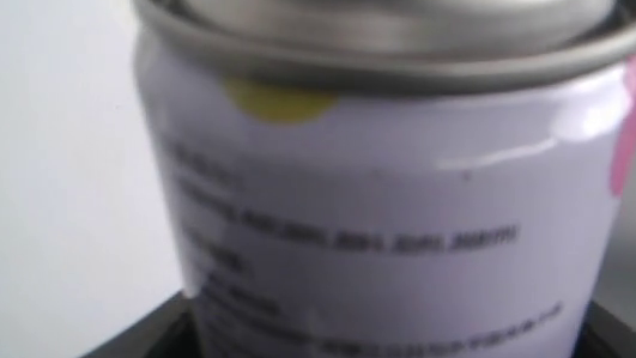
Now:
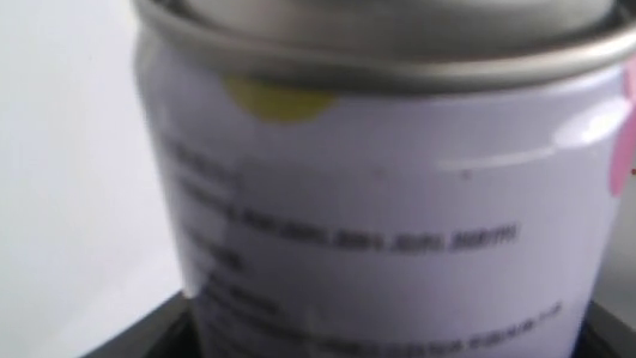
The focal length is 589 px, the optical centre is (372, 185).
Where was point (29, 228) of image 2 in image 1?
[72, 273]
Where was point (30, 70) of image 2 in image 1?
[58, 122]
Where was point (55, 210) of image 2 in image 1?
[95, 253]
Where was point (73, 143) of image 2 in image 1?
[106, 187]
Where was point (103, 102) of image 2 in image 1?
[130, 144]
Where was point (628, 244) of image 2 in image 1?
out of view
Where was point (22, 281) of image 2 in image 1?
[70, 325]
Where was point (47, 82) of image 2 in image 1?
[75, 131]
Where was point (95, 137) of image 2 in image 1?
[126, 178]
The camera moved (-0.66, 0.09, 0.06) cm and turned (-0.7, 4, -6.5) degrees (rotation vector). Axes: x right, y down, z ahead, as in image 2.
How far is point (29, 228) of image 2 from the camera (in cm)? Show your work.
Same point in image 1: (72, 273)
Lens distortion: small
With the camera's turn undone = (72, 273) rotated by (0.7, -4, 6.5) degrees = (11, 231)
Parallax in x = 11 − 29 = -18 px
Pixels from centre = 11 − 372 = -361 px
Depth = (focal length × move right − pixels from centre × move ahead) / parallax = (589 × (-0.66) − (-361) × 0.06) / (-18) = (-388.74 − (-21.66)) / (-18) = -367.08 / (-18) = 20.4 cm
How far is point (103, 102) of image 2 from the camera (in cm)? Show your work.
Same point in image 1: (130, 144)
Lens distortion: small
With the camera's turn undone = (130, 144) rotated by (0.7, -4, 6.5) degrees = (87, 105)
Parallax in x = 87 − 103 = -16 px
Pixels from centre = 87 − 372 = -285 px
Depth = (focal length × move right − pixels from centre × move ahead) / parallax = (589 × (-0.66) − (-285) × 0.06) / (-16) = (-388.74 − (-17.1)) / (-16) = -371.64 / (-16) = 23.2 cm
